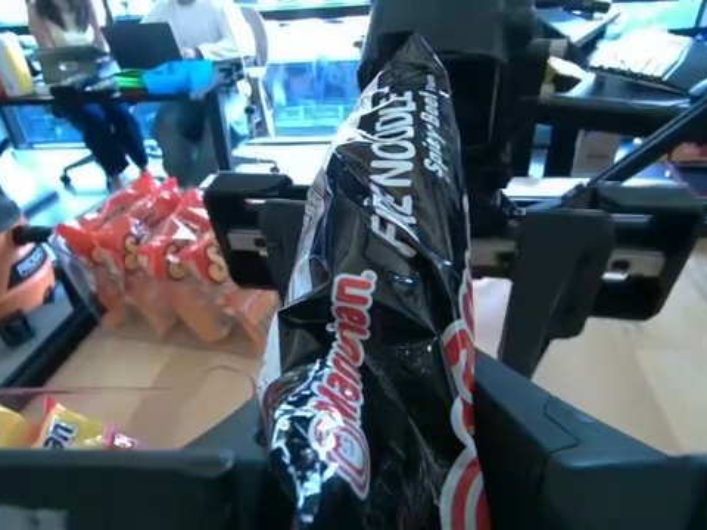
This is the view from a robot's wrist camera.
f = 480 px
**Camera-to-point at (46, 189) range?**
about 8.7 ft

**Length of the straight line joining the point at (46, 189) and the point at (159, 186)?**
about 8.7 ft

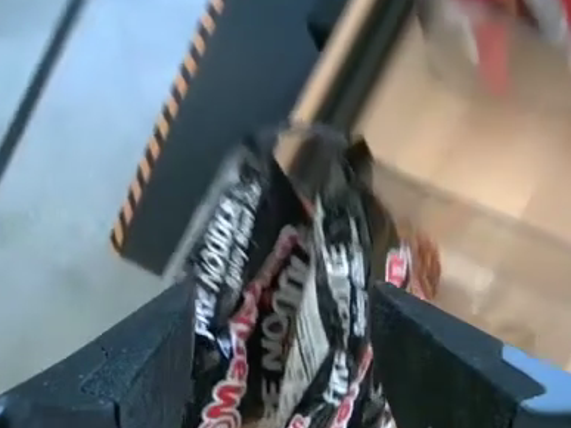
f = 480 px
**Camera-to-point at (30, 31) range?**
about 4.5 ft

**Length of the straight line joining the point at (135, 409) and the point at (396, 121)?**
about 0.8 ft

